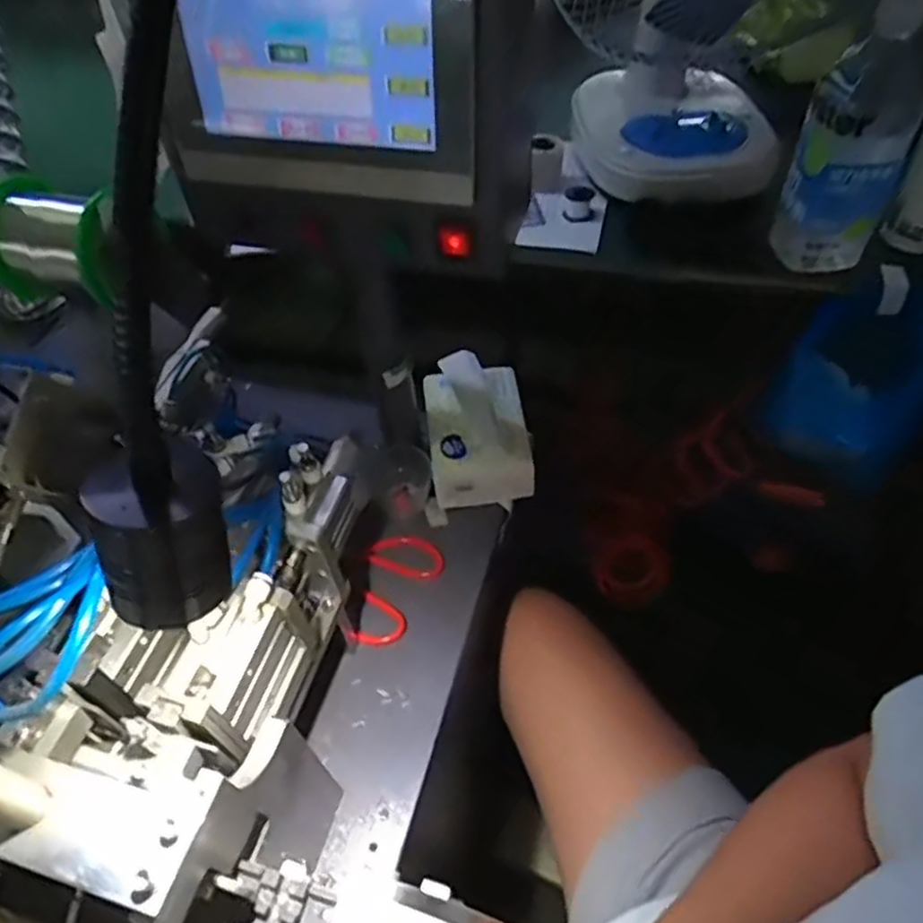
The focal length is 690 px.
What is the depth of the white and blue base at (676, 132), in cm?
70.3
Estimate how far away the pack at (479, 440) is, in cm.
65.7
